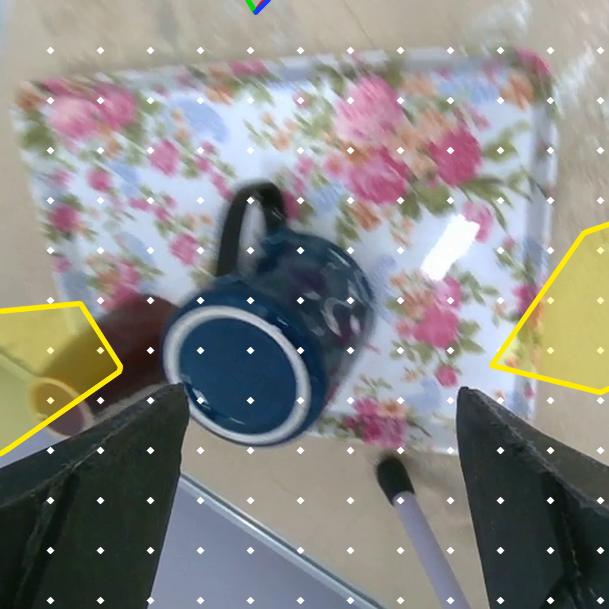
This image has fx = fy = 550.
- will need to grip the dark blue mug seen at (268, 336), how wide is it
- 74 mm
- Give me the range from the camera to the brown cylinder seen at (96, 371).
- 290 mm
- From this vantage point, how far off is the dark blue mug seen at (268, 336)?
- 226 mm
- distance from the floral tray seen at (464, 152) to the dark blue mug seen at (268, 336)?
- 130 mm
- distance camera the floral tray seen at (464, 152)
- 264 mm
